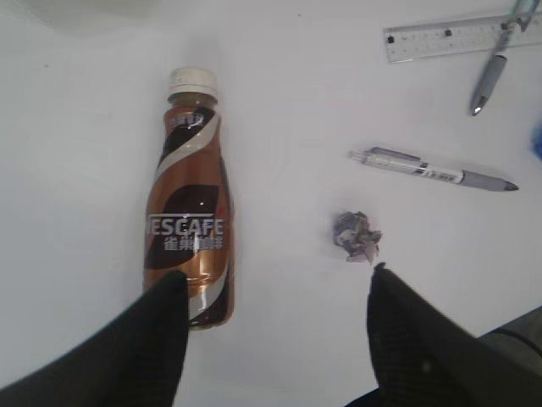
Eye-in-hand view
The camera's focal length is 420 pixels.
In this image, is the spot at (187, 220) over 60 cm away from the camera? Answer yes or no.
No.
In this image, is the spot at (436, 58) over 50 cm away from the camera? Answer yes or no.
No.
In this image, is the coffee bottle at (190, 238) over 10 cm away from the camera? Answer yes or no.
Yes.
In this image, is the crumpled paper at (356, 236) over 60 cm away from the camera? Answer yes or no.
No.
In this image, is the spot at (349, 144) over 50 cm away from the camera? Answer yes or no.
No.
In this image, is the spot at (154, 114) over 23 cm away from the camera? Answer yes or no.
Yes.
